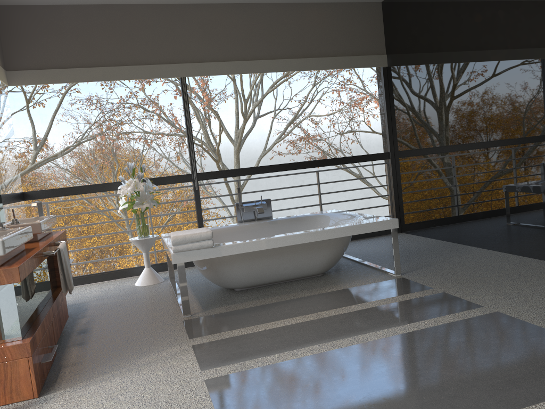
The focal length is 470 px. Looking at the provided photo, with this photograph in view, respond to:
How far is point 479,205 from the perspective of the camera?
4.80 m

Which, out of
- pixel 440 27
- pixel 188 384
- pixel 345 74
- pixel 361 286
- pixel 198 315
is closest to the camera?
pixel 188 384

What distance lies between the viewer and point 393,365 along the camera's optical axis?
2426 millimetres

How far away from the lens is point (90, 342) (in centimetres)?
327

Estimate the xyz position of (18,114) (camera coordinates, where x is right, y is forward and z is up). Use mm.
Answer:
(-3794, 7061, 1279)

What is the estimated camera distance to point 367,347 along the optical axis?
268 centimetres

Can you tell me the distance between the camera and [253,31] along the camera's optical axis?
5586mm

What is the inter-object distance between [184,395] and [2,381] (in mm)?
969

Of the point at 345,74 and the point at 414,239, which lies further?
the point at 345,74

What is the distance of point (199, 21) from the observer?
5404 mm

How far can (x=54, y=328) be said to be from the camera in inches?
123

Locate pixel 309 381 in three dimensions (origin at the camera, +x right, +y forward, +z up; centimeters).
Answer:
(18, 235, -90)

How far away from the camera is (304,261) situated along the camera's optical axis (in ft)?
13.7

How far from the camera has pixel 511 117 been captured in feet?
14.0

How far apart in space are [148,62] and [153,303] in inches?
107

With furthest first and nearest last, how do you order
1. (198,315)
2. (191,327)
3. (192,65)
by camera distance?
(192,65) → (198,315) → (191,327)

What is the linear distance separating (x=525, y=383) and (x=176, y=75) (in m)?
4.51

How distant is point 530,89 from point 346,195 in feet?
13.3

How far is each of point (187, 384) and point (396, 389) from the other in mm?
1057

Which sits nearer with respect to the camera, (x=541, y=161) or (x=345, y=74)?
(x=541, y=161)

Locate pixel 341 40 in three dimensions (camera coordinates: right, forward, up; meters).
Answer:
(0.86, 5.92, 1.99)

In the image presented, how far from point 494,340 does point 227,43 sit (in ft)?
14.0

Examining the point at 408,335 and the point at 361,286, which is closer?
the point at 408,335
